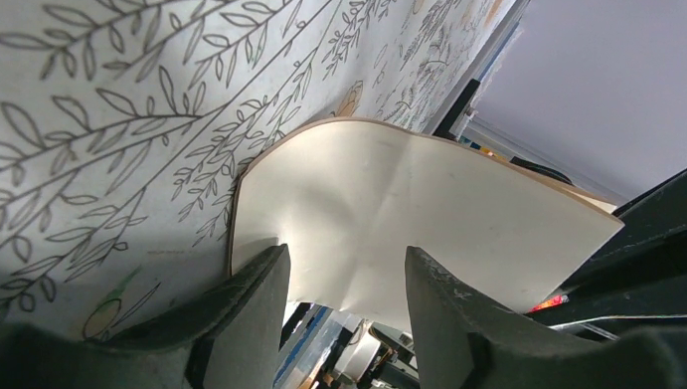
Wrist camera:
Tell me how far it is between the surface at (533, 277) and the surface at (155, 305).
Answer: Straight line: 12.7 centimeters.
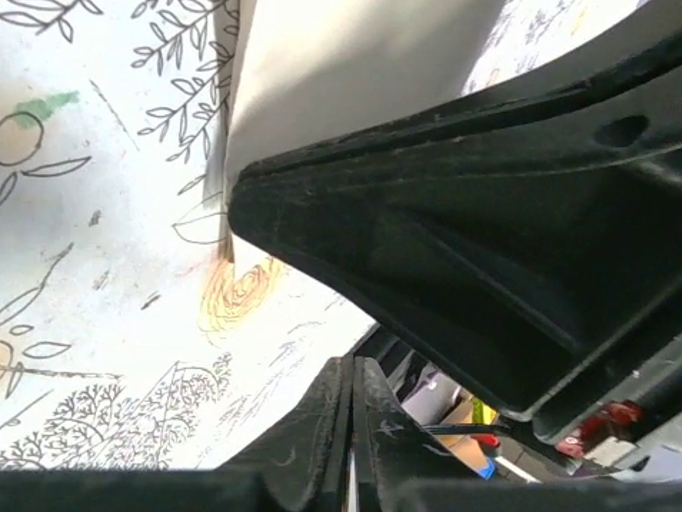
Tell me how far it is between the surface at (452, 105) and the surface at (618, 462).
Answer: Straight line: 8.4 centimeters.
